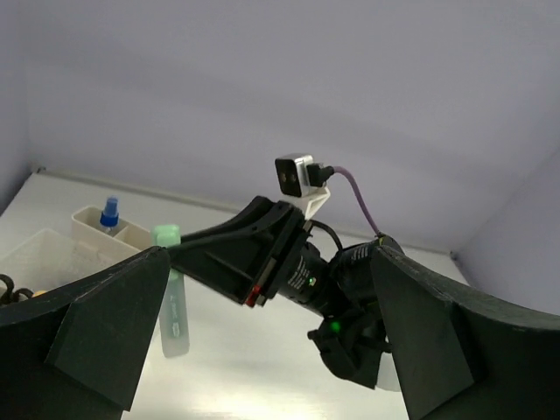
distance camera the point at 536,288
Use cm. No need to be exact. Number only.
87
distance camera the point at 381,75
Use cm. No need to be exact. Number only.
70
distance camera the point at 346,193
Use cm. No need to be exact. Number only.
88
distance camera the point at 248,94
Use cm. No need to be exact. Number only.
68
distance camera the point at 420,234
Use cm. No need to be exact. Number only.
103
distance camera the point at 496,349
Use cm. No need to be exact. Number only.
6
